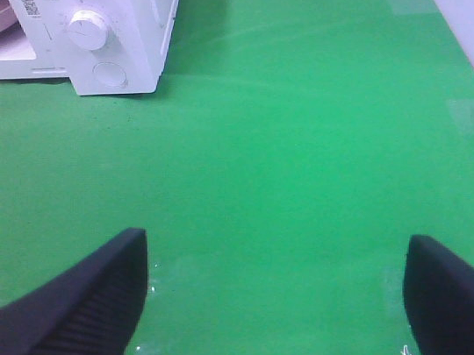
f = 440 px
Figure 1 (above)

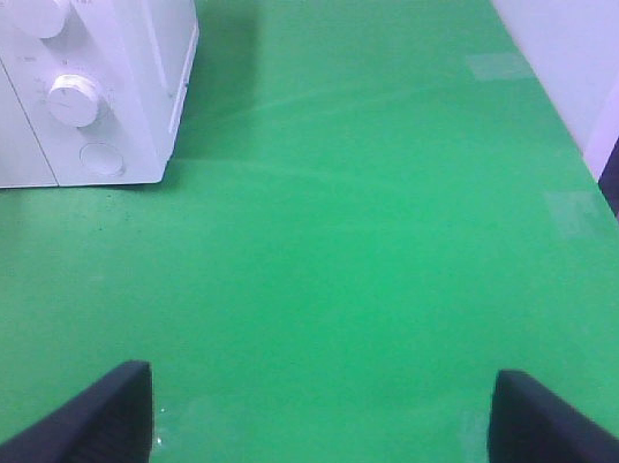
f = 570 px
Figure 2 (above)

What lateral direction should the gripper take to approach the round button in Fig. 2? left
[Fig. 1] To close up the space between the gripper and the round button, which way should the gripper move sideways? left
